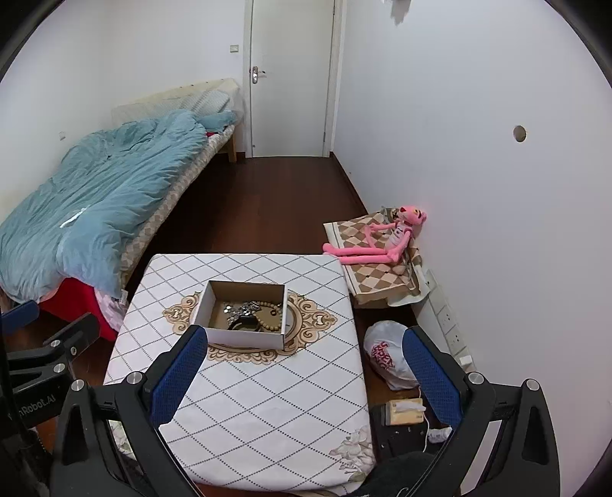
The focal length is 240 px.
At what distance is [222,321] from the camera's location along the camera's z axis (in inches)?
19.51

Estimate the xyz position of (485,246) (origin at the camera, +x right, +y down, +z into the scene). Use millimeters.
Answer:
(527, -41, 538)

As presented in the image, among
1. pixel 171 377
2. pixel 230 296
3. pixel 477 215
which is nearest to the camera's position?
pixel 171 377

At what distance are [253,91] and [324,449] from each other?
8.593 ft

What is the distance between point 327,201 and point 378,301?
106.8 centimetres

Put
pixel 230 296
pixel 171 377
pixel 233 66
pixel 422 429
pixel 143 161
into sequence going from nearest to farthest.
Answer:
pixel 171 377 < pixel 230 296 < pixel 422 429 < pixel 143 161 < pixel 233 66

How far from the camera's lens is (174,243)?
1346 mm

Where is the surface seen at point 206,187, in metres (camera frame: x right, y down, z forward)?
(-0.862, -0.637, 1.891)

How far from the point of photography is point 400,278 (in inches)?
36.11

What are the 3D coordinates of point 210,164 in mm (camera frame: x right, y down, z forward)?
(-1030, -1048, 2283)

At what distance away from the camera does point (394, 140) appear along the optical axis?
1.047 meters

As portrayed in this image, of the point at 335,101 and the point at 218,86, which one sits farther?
the point at 335,101

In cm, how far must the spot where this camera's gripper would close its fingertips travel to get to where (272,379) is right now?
34.9

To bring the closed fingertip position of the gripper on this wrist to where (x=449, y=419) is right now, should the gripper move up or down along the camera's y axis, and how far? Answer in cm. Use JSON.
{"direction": "down", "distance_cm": 2.1}

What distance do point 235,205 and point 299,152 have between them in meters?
1.197

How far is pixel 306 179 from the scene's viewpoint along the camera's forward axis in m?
2.058

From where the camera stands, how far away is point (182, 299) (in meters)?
0.530

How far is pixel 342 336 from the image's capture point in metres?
0.488

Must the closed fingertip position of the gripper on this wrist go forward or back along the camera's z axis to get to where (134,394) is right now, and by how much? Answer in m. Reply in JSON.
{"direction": "back", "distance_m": 0.076}

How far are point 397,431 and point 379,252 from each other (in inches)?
29.32

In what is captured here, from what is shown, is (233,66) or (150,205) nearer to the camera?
(150,205)

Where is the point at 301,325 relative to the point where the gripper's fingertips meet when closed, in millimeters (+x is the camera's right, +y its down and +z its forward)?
(-8, 107, 375)

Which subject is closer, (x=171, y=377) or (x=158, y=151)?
(x=171, y=377)

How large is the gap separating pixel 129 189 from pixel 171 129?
0.932 meters

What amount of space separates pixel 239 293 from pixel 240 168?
6.697 ft

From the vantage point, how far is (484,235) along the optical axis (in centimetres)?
54.2

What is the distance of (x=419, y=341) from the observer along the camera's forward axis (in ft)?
0.299
